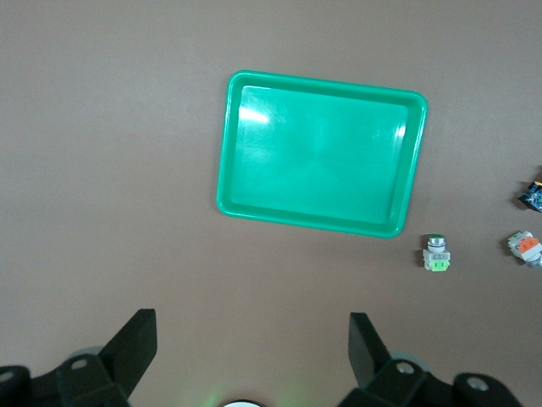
Estimate the green tray's real width, not how big it looks in the image. Report lengths in cm. Just the number. 33.4
depth of the green tray
Report lengths in cm. Just the number. 58.9
